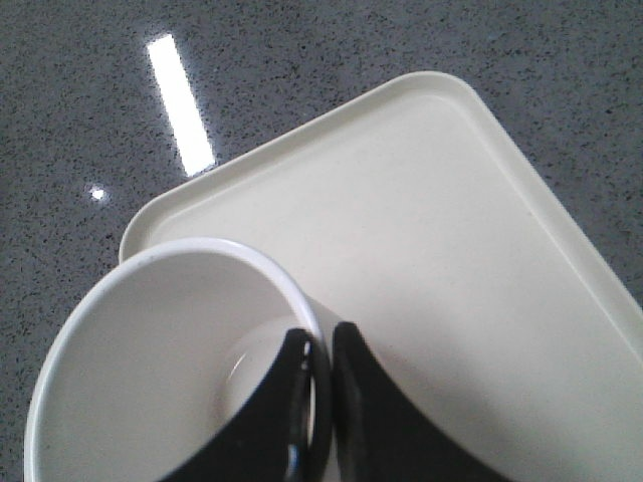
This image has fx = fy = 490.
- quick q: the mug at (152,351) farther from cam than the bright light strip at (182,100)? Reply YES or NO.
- NO.
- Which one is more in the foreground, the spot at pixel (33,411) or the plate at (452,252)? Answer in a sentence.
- Between the spot at pixel (33,411) and the plate at (452,252), the one more in the foreground is the spot at pixel (33,411).
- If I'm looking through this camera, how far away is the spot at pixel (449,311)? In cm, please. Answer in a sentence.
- In this image, the depth of the spot at pixel (449,311) is roughly 23.8 cm.
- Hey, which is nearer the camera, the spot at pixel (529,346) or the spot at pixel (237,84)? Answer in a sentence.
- Comparing how far the spot at pixel (529,346) and the spot at pixel (237,84) are from the camera, the nearer is the spot at pixel (529,346).
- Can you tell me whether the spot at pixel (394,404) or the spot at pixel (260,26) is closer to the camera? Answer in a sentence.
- In the comparison between the spot at pixel (394,404) and the spot at pixel (260,26), the closer to the camera is the spot at pixel (394,404).
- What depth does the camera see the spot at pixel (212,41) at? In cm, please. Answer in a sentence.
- Along the camera's viewing axis, the spot at pixel (212,41) is 35.8 cm out.
